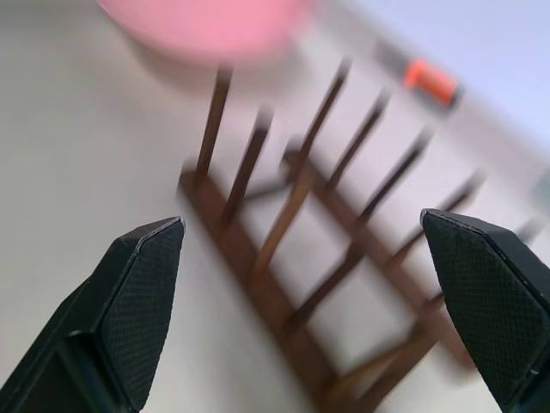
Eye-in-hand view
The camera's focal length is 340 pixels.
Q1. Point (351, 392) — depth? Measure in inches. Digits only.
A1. 7.1

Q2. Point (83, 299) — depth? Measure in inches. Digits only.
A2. 2.4

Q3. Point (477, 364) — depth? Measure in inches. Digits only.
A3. 3.0

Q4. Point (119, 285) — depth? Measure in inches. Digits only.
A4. 2.5

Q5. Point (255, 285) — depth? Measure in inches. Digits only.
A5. 7.9

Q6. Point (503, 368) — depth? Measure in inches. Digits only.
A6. 2.6

